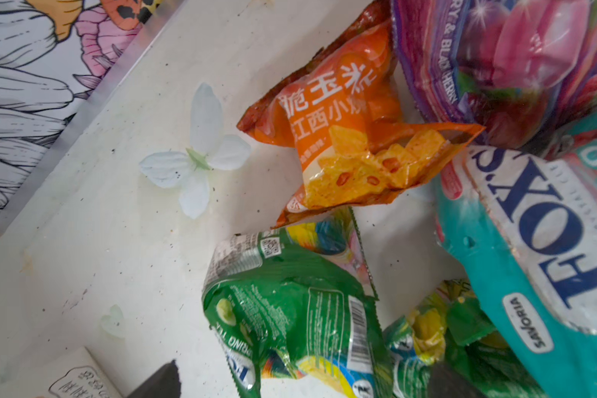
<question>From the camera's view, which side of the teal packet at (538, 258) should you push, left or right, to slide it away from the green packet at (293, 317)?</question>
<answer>Left</answer>
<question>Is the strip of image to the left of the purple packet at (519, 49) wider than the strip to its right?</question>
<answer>Yes</answer>
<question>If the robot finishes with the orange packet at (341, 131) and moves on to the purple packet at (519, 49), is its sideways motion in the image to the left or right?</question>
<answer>Right</answer>
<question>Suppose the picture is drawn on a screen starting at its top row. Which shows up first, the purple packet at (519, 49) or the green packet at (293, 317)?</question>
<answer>The purple packet</answer>
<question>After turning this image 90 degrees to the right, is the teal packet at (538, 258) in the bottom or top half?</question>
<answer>Bottom</answer>
